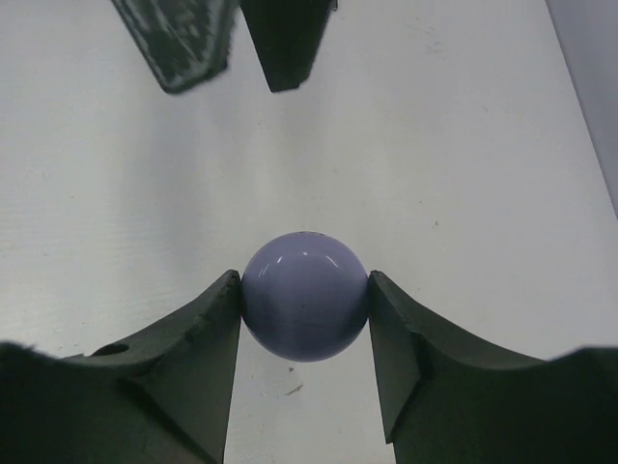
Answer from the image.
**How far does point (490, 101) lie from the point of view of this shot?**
460 millimetres

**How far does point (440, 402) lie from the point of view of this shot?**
70 millimetres

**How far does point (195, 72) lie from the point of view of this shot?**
71 millimetres

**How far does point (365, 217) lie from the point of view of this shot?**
363 millimetres

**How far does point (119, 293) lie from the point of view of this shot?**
279 millimetres

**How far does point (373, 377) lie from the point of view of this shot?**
328 millimetres

